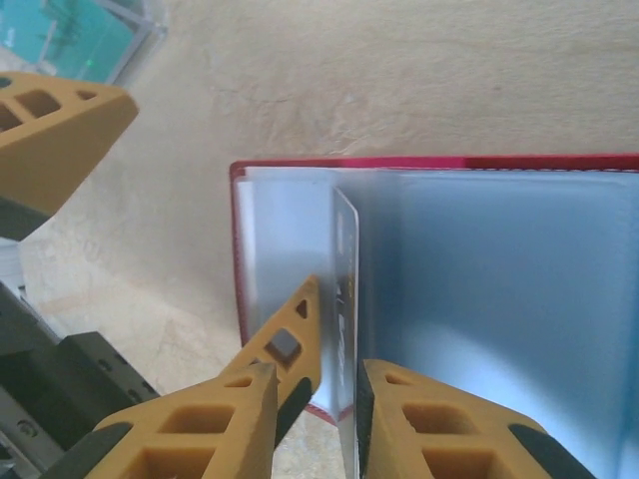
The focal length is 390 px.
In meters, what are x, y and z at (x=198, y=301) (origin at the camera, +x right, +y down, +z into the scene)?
(-0.068, 0.037, 0.223)

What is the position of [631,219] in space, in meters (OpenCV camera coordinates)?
(0.063, -0.004, 0.078)

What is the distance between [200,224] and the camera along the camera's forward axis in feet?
0.677

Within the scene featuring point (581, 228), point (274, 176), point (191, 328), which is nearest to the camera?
point (581, 228)

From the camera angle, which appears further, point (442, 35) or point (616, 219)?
point (442, 35)

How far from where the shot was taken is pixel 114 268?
31.0 centimetres

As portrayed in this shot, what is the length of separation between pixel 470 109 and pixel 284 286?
0.092m

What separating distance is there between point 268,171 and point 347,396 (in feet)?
0.292

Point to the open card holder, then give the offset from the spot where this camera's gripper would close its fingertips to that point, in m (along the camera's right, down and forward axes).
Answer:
(479,300), offset (0.042, -0.017, 0.008)

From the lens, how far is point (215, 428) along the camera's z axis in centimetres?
7.3

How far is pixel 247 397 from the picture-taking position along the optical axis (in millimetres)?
72

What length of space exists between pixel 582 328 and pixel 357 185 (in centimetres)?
6.9

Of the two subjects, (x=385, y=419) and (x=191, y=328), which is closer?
(x=385, y=419)

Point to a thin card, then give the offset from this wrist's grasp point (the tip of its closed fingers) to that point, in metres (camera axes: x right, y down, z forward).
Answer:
(346, 259), offset (0.009, -0.027, 0.030)

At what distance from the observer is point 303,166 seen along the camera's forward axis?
0.146 meters

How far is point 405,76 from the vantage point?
0.370 ft

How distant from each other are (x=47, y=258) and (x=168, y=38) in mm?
383

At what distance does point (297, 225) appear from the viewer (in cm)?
14.4

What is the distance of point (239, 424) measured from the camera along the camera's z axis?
0.064 metres
